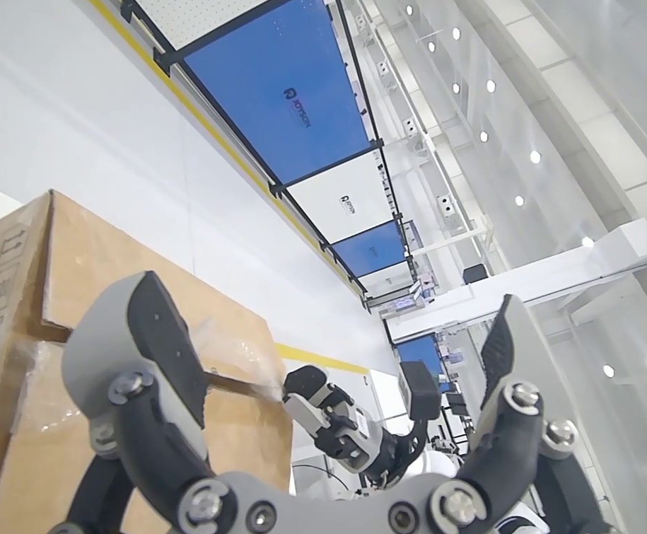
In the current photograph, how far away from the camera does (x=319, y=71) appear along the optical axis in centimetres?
243.2

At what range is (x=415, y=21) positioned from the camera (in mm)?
10667

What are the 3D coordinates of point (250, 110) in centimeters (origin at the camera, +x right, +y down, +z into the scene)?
(-54.7, -117.6, 257.6)

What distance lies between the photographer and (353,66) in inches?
96.77

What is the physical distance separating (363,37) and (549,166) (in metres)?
6.64

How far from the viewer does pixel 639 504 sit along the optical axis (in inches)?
276.42

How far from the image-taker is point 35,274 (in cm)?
21.0

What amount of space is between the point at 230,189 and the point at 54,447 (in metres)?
2.43

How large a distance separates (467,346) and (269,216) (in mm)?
8103

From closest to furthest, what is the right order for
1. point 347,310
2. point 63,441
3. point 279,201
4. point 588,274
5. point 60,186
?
point 63,441 → point 60,186 → point 279,201 → point 347,310 → point 588,274

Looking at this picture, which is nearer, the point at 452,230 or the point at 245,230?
the point at 245,230

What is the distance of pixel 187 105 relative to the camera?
224.7 cm

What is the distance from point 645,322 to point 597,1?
724.9 cm

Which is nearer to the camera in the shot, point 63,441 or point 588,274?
point 63,441

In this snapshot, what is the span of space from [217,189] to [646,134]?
9435 millimetres

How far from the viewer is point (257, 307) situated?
2221mm

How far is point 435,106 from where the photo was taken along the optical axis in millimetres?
10339

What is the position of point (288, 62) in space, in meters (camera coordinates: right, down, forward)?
(-0.241, -1.389, 2.319)

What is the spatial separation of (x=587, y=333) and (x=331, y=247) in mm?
8259

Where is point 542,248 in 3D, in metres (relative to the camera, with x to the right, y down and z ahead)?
(5.801, -0.491, 8.701)

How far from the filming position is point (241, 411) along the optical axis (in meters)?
0.36

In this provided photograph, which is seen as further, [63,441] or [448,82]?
[448,82]

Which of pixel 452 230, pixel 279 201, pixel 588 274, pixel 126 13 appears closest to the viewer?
pixel 126 13
